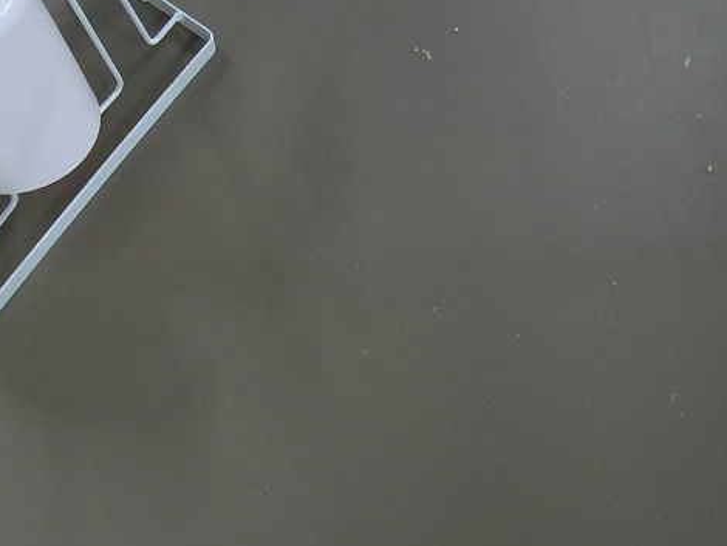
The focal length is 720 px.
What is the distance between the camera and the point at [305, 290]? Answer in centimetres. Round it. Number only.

40

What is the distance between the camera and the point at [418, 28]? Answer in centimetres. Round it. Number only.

44

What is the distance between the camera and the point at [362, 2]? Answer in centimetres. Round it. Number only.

44

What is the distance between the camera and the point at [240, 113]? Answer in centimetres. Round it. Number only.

42

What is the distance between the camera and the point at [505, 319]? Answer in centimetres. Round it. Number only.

41

